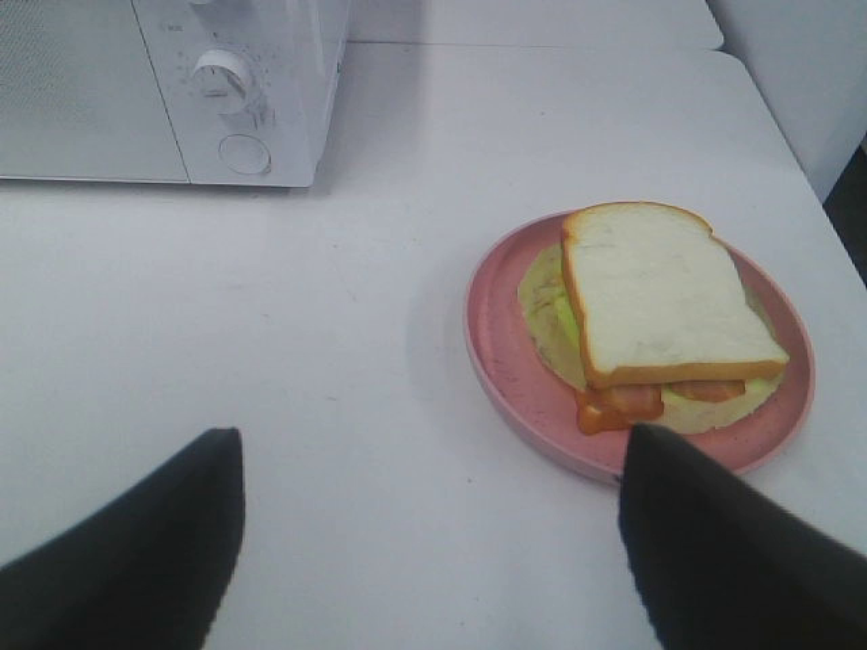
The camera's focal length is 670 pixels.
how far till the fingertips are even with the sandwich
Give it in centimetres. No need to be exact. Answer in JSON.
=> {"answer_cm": 26}
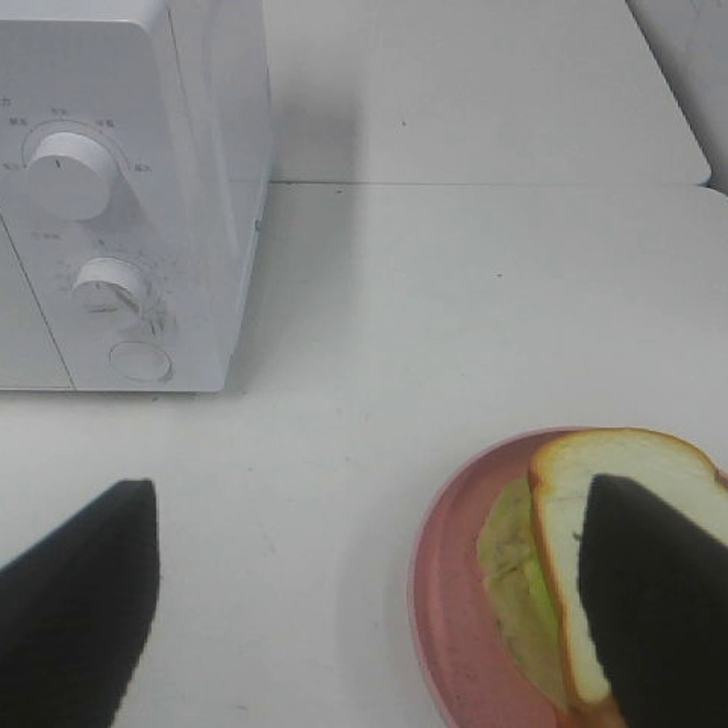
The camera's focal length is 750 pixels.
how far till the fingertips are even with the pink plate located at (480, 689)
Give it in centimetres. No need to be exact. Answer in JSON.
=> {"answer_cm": 18}
